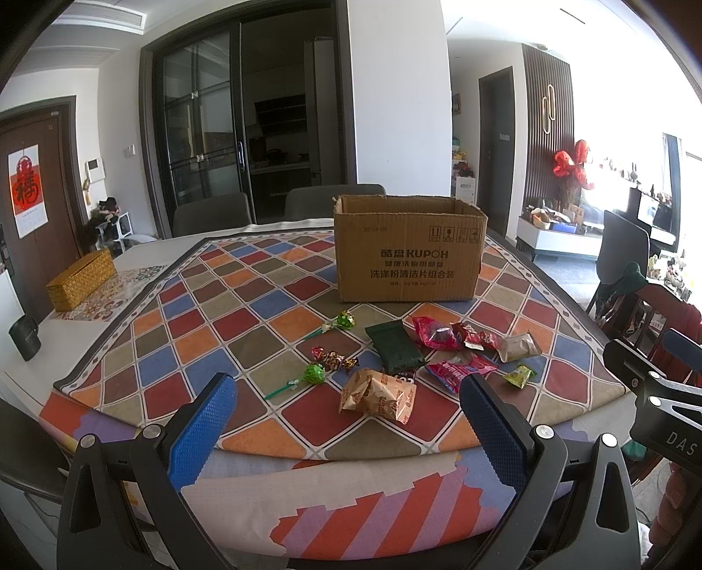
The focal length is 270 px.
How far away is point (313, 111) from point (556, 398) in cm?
192.3

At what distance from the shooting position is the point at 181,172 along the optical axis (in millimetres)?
1579

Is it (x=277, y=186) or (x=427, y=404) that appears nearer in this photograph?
(x=427, y=404)

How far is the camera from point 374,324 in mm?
394

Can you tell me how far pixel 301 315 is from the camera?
1.398 feet

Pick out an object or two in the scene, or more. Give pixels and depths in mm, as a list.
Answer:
- cardboard box (407, 250): 383 mm

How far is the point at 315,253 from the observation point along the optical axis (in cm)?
64.1

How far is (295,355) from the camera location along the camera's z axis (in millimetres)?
347

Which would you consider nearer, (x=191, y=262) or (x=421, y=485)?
(x=421, y=485)

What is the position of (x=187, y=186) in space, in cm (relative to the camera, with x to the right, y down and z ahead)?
(-120.4, -84.3, 164.2)

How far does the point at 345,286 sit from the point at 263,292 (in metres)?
0.17

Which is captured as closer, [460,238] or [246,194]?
[460,238]

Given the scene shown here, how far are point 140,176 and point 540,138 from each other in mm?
3541

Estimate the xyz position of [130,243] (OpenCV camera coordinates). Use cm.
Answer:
(-170.3, -43.0, 158.1)

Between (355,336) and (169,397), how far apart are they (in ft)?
0.89

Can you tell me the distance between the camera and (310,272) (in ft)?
1.81

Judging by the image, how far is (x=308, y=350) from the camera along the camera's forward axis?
1.163ft

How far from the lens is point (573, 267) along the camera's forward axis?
6.870 ft
